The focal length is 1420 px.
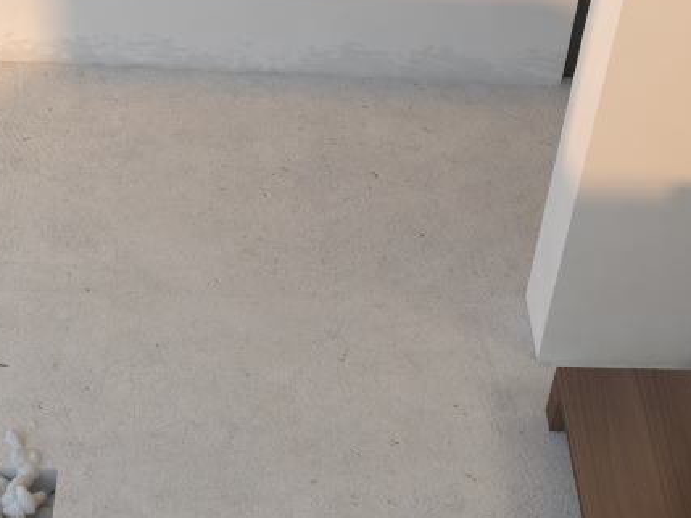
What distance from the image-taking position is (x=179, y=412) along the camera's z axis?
2284mm

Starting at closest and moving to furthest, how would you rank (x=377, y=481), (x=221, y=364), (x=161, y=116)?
(x=377, y=481), (x=221, y=364), (x=161, y=116)

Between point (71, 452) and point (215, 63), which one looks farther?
point (215, 63)

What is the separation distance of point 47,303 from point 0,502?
0.42 metres

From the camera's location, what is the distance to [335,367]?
239 cm

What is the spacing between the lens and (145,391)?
231cm

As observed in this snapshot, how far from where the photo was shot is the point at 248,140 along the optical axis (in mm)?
2844

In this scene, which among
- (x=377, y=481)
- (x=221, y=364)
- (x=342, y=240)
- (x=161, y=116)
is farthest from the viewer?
(x=161, y=116)

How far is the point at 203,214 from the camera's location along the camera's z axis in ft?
8.75

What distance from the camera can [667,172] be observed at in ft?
7.18

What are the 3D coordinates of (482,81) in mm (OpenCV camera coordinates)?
(284, -361, 3056)

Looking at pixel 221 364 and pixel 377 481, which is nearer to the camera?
pixel 377 481

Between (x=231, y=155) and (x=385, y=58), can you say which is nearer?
(x=231, y=155)

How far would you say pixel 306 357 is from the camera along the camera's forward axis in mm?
2399

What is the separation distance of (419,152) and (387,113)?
14 centimetres

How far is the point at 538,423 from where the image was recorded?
7.61 feet

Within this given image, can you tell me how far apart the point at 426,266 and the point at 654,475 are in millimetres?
659

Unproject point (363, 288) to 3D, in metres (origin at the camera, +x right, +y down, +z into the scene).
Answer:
(0.03, 0.05, 2.54)

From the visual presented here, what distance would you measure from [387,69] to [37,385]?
110 centimetres

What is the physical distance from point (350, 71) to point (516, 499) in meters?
1.15

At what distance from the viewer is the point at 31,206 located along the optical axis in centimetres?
265

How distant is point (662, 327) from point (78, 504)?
1.01 metres

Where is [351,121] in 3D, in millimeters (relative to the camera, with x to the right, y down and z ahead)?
(14, -266, 2920)
